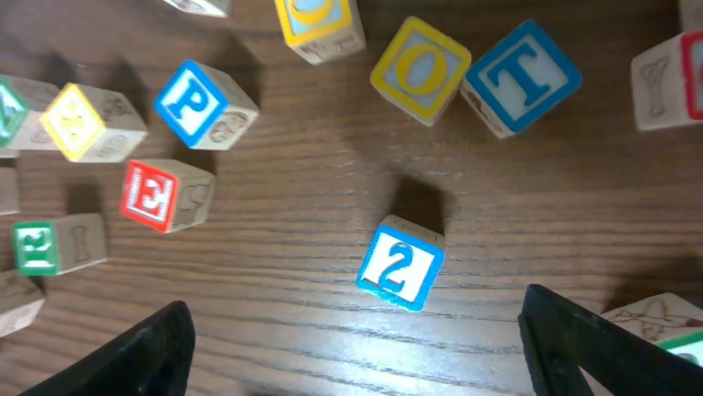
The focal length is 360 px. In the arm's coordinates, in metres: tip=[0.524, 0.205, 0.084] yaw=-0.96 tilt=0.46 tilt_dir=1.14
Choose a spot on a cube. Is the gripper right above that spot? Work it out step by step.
Cube: pixel (403, 260)
Where the gripper would land: (381, 275)
Gap right in the image: about 0.010 m
Gap up in the image: about 0.007 m
Image right, in the arm's axes = (cos(yaw), sin(yaw)) = (cos(-0.96), sin(-0.96)) = (0.574, -0.819)
Image up, in the arm's axes = (-sin(yaw), cos(yaw)) = (0.819, 0.574)
Move = gap right * image right + gap up * image up = 0.010 * (0.574, -0.819) + 0.007 * (0.819, 0.574) = (0.011, -0.004) m
Goal = tip + move = (0.524, 0.205) + (0.011, -0.004) = (0.535, 0.201) m
Distance to move = sqrt(0.011^2 + (-0.004)^2) = 0.012 m
Lined up (within 0.02 m)? 0.012 < 0.02, so yes
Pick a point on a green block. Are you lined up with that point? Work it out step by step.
Green block: pixel (35, 240)
Where the gripper would land: (381, 275)
Gap right in the image: about -0.191 m
Gap up in the image: about 0.007 m
Image right, in the arm's axes = (cos(yaw), sin(yaw)) = (cos(-0.96), sin(-0.96)) = (0.574, -0.819)
Image up, in the arm's axes = (-sin(yaw), cos(yaw)) = (0.819, 0.574)
Move = gap right * image right + gap up * image up = -0.191 * (0.574, -0.819) + 0.007 * (0.819, 0.574) = (-0.104, 0.160) m
Goal = tip + move = (0.524, 0.205) + (-0.104, 0.160) = (0.420, 0.365) m
Distance to move = sqrt((-0.104)^2 + 0.160^2) = 0.191 m
Lined up (within 0.02 m)? 0.191 >= 0.02, so no
